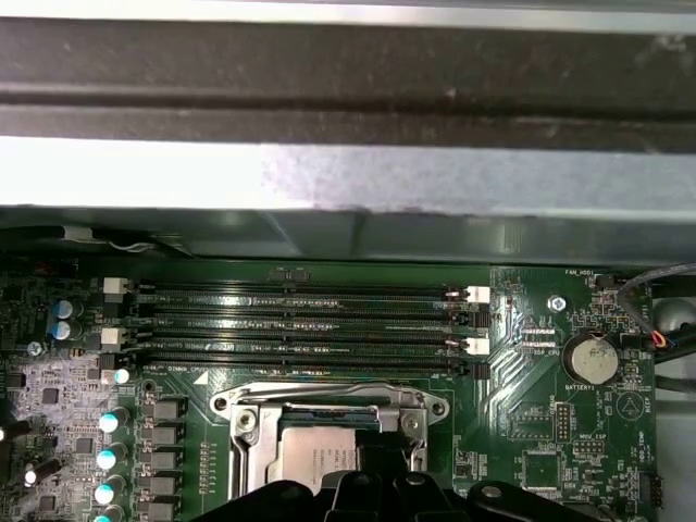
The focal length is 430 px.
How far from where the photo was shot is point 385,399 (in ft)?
0.60

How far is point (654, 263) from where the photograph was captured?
18.4 cm

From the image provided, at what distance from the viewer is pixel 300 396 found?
0.604 ft

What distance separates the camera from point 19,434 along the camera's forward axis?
0.18 m

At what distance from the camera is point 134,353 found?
17.6 cm

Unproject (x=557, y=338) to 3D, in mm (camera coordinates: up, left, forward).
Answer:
(-31, -93, 189)

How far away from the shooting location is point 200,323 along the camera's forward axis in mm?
187

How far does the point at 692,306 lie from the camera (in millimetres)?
206

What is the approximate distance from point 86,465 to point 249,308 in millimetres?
98

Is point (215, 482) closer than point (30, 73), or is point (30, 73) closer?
point (30, 73)

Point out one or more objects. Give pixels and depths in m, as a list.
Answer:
- coin battery (595, 357): 0.182 m
- cover (326, 407): 0.179 m
- cpu (309, 452): 0.178 m

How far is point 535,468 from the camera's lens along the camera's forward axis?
185 millimetres

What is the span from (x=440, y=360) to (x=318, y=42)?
16.3 cm

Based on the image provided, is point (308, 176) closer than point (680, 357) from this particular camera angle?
Yes

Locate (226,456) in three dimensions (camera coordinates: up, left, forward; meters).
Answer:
(-0.081, 0.051, 0.184)

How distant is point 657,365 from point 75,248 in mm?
267
